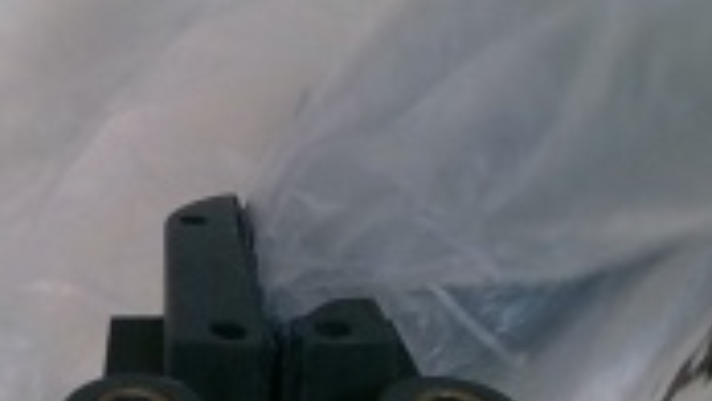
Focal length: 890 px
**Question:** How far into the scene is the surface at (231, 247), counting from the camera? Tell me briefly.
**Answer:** Maybe 103mm.

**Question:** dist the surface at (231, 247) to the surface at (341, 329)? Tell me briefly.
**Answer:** Roughly 21mm in a straight line.

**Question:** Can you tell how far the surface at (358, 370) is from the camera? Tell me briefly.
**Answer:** Its depth is about 84mm.

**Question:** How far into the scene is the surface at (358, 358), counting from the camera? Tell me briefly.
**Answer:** Roughly 84mm.

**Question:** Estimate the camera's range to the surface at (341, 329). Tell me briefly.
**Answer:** Maybe 88mm.

